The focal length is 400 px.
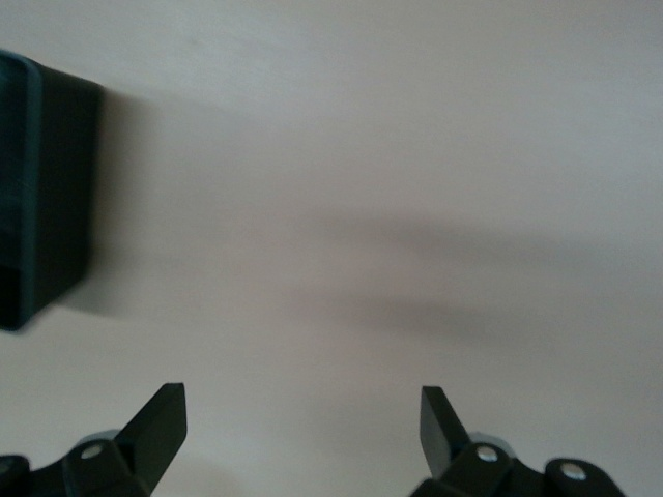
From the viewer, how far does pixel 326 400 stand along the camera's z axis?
45.7 cm

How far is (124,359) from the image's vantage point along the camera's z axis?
45.8 cm

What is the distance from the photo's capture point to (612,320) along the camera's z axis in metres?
0.425

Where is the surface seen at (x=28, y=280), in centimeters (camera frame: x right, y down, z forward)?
(-26.3, 2.6, 34.1)

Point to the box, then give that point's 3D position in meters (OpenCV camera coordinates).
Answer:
(41, 186), at (-0.244, -0.053, 0.332)

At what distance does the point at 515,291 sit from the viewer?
42.2cm

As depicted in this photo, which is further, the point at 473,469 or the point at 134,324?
the point at 134,324

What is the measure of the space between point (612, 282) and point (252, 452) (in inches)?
17.59

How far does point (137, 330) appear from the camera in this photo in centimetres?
45.0

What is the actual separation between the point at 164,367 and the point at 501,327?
1.247ft

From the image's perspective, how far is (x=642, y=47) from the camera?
14.48 inches

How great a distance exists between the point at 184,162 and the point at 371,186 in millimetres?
192

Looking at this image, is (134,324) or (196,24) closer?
(196,24)

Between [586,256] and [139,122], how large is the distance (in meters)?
0.478

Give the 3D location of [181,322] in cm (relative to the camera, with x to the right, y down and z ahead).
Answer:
(-17.0, 8.1, 44.5)

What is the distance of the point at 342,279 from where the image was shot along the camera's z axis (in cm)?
42.7

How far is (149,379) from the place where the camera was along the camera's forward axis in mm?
461

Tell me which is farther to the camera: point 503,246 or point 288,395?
point 288,395
